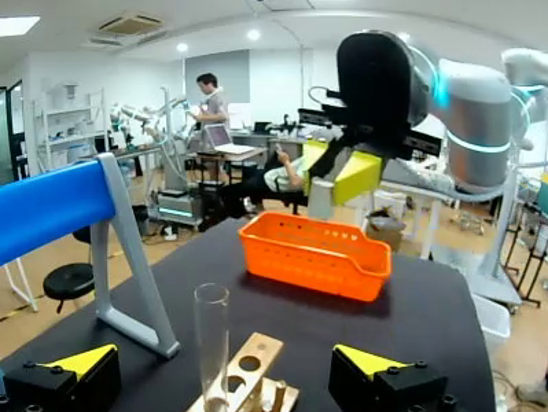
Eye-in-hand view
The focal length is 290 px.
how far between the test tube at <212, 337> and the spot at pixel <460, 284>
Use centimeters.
About 64.2 centimeters apart.
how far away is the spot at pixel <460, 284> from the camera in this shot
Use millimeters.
571 millimeters, roughly.
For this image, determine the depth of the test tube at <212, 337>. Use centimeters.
Its depth is about 16.2 centimeters.
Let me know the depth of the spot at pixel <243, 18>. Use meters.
Somewhere near 3.472 meters.
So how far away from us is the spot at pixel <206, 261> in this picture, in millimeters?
Depth: 616 millimeters.
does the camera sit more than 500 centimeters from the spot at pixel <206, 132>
No.
